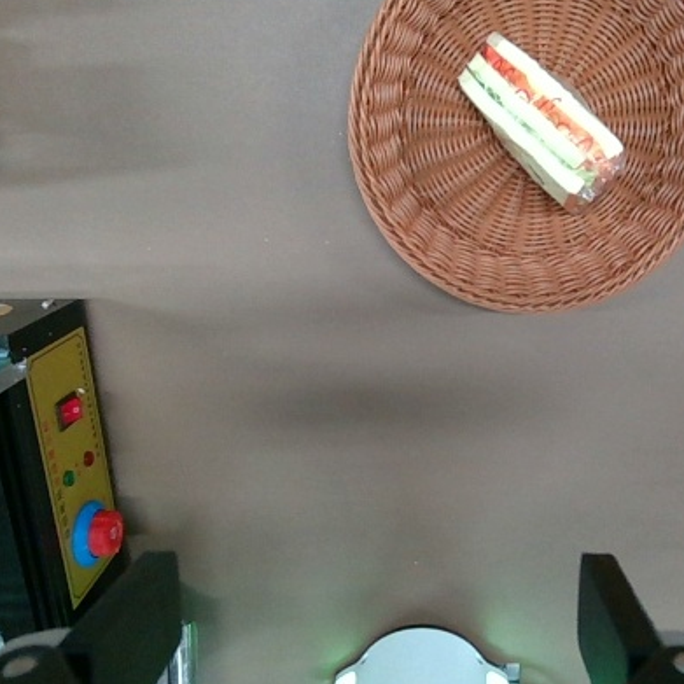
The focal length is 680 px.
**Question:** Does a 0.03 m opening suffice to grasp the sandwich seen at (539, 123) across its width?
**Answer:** Nope

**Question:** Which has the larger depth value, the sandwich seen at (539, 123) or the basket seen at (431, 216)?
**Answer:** The basket, it's more distant.

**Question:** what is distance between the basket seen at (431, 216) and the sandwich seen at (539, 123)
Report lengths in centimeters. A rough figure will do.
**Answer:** Best guess: 13 cm.

